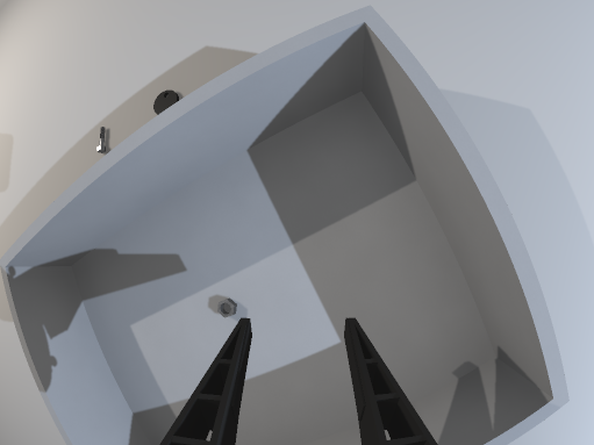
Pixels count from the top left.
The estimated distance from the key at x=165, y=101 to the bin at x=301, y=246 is 14 cm.
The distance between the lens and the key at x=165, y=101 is 19 cm.
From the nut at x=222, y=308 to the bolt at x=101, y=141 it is 16 cm.
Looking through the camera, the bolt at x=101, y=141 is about 20 cm away.
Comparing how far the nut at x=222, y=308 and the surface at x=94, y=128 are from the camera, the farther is the surface at x=94, y=128.
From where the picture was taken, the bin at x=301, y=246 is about 17 cm away.
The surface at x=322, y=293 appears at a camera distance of 16 cm.
